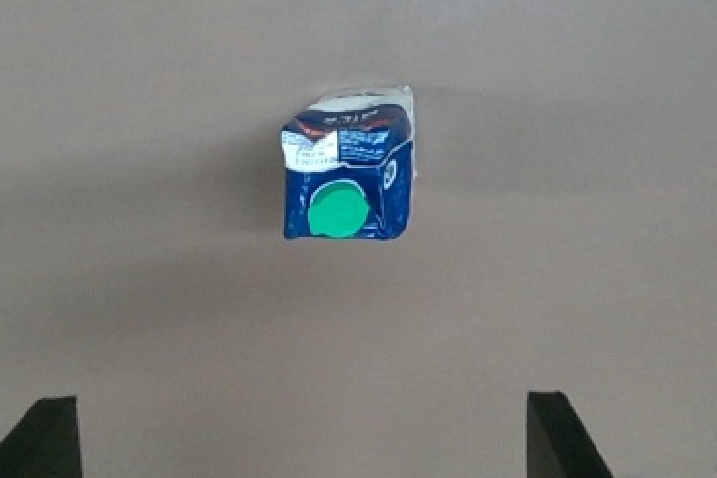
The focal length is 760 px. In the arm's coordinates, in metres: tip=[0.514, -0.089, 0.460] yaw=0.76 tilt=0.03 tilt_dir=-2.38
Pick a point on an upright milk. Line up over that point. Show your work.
Upright milk: at (343, 171)
Spot straight below the gripper: (343, 183)
Error right in the image ≈ 0.000 m
Error up in the image ≈ 0.007 m
Image right, in the arm's axes = (cos(yaw), sin(yaw)) = (cos(0.76), sin(0.76)) = (0.725, 0.689)
Image up, in the arm's axes = (-sin(yaw), cos(yaw)) = (-0.689, 0.725)
Move = error right * image right + error up * image up = 0.000 * (0.725, 0.689) + 0.007 * (-0.689, 0.725) = (-0.005, 0.005) m
Goal = tip + move = (0.514, -0.089) + (-0.005, 0.005) = (0.509, -0.084) m
Length of the move = sqrt((-0.005)^2 + 0.005^2) = 0.007 m
Lined up before the move (within 0.02 m)? 0.007 < 0.02, so yes
